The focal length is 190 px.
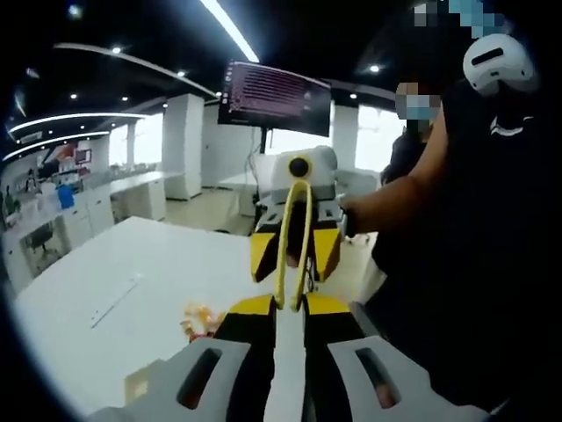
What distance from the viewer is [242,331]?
2.71 inches

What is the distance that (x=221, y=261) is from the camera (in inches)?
26.63

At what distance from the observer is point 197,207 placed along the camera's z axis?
3.480 metres

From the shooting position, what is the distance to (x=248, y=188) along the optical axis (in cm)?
223.4

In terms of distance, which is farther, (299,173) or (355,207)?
(355,207)

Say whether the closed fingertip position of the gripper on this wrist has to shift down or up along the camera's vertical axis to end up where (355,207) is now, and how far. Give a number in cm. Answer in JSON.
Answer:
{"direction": "up", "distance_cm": 6.2}

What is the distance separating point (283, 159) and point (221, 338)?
192mm

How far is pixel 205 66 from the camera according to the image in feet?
7.657

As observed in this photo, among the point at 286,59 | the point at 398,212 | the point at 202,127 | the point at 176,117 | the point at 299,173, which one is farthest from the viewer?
the point at 202,127

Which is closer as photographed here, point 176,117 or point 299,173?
point 299,173

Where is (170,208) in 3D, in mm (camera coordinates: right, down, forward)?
(-2439, -130, 3340)

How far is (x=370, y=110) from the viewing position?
151.41 inches

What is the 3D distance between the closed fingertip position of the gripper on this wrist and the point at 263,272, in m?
0.017

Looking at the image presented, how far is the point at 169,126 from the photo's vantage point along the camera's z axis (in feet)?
11.248

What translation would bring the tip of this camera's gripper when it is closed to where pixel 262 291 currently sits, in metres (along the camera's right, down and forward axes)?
(-0.077, 0.189, 0.423)

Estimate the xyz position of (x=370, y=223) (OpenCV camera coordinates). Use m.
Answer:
(0.137, 0.014, 0.287)

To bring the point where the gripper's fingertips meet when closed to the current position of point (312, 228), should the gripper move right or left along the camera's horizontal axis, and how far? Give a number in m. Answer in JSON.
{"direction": "right", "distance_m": 0.024}

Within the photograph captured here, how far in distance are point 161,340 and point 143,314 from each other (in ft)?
0.379

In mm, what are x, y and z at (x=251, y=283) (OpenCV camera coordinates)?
(-119, 226, 578)

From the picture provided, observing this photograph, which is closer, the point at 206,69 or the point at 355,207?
the point at 355,207

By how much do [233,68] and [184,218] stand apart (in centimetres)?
287.8

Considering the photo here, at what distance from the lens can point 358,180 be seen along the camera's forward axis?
3.444 metres

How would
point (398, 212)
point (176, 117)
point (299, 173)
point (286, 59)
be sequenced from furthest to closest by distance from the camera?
point (176, 117) > point (286, 59) > point (398, 212) > point (299, 173)

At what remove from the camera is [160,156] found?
3.691m

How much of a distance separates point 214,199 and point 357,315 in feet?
14.234

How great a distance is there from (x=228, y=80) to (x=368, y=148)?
4.320 meters

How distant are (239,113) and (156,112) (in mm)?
5118
